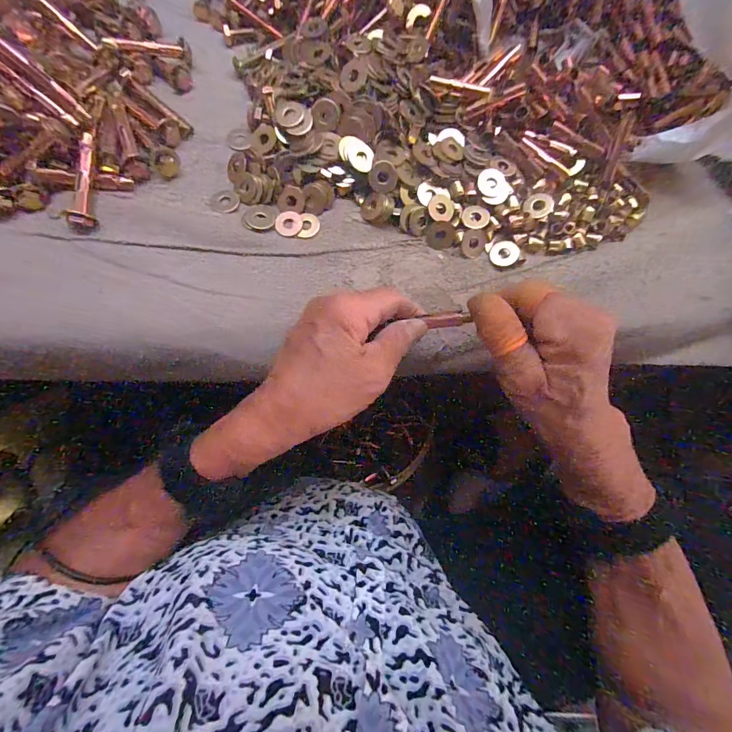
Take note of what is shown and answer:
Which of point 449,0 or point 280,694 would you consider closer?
point 280,694

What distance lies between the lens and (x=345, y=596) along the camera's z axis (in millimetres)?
227

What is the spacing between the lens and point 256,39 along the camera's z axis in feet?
1.028

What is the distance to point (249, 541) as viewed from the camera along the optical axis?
0.779 ft

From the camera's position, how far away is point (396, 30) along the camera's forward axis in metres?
0.280

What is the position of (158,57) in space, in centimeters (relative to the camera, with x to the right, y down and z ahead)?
(-16.5, -24.6, 29.1)

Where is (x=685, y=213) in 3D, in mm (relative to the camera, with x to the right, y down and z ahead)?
(250, -120, 289)

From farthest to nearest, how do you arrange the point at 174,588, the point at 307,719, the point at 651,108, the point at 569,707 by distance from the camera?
1. the point at 651,108
2. the point at 569,707
3. the point at 174,588
4. the point at 307,719

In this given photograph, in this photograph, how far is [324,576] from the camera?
23.2cm

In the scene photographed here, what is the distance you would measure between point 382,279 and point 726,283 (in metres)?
0.259

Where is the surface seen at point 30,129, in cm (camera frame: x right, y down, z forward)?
(-22.4, -15.8, 24.6)

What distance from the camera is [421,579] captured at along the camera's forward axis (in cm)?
28.3

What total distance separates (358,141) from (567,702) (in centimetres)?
40.2

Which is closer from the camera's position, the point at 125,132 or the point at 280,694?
the point at 280,694

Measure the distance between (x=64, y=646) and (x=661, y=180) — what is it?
47.8 cm

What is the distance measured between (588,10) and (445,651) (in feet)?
1.609

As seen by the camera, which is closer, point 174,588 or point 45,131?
point 174,588

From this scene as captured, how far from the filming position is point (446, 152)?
280 millimetres

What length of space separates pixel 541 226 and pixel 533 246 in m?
0.018

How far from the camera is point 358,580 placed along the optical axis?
24.1 centimetres

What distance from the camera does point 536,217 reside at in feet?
0.928

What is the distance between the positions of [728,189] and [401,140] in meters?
0.258

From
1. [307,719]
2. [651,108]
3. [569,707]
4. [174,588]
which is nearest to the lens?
[307,719]
